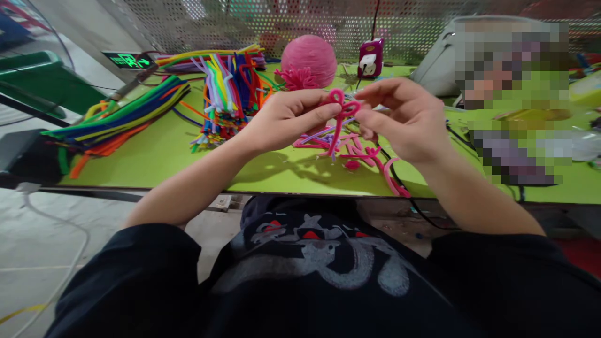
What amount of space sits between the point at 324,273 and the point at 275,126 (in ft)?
0.718

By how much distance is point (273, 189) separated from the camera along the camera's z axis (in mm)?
247

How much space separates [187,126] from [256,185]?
10.53 inches

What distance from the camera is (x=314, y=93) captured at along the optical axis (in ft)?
0.491

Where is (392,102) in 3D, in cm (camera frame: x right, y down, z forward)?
(9.9, -9.9, 16.3)

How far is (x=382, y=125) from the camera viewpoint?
0.469 ft

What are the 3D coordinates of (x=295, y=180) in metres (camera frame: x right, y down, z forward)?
(-0.014, 0.023, 0.255)

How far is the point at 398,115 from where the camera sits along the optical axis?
169 mm

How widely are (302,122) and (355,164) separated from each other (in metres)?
0.159

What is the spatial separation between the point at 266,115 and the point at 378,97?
0.123 m

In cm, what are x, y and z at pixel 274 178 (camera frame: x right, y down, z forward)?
(-5.0, 2.0, 25.6)

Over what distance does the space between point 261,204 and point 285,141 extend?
311mm

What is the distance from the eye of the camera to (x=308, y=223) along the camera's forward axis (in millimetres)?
295

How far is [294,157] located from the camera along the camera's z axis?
0.932ft

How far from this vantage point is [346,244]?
20.6cm

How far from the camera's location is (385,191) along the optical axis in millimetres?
248

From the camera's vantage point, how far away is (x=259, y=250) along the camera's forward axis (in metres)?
0.189
